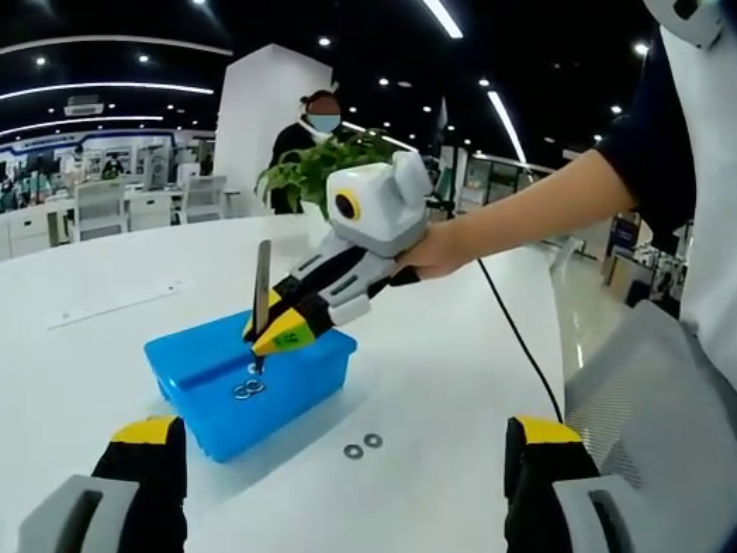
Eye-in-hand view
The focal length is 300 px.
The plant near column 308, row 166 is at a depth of 27.4in.
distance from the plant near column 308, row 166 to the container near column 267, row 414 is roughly 24.8in
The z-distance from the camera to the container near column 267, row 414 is 7.8in.
